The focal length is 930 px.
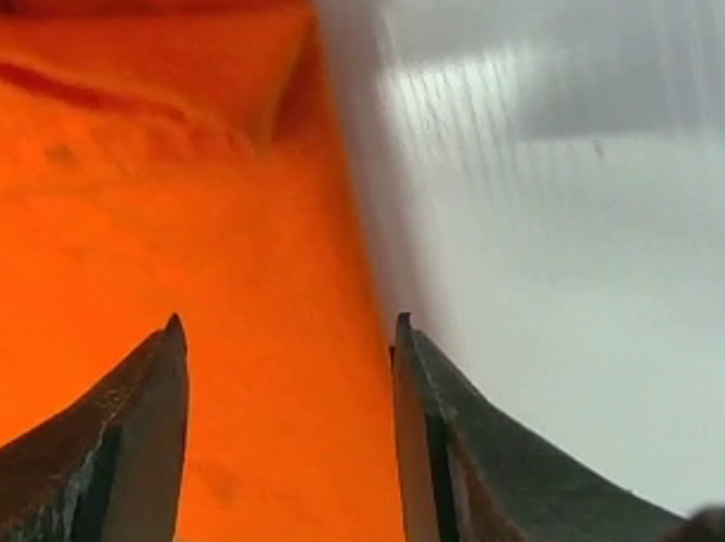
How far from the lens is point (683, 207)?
0.560 feet

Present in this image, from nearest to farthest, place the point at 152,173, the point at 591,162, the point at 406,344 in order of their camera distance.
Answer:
the point at 406,344 → the point at 591,162 → the point at 152,173

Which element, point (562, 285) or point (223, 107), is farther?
point (562, 285)

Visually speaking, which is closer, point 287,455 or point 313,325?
point 313,325

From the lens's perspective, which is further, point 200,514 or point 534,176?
point 200,514

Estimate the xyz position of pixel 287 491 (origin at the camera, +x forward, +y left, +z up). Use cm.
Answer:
(24.8, 2.0, -5.8)

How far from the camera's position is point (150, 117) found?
6.94 inches

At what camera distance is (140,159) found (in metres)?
0.19

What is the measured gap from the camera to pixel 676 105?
6.27 inches

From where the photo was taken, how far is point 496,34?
16.3cm

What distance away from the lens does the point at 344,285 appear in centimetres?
20.1

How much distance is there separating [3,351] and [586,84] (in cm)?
17.9

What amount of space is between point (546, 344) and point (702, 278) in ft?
0.12

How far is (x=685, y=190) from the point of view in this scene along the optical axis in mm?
168

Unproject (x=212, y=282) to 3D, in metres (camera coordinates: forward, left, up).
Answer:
(0.213, 0.035, -0.003)

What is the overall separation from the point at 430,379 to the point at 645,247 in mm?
77

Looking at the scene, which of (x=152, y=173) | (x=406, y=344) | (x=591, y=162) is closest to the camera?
(x=406, y=344)

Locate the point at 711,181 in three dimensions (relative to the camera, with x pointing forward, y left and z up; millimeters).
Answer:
(166, -62, 16)

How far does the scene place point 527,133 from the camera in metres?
0.17

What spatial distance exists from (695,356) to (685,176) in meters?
0.04

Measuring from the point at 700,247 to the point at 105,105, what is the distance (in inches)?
4.56

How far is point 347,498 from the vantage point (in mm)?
244

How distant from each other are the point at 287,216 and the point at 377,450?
2.70 inches
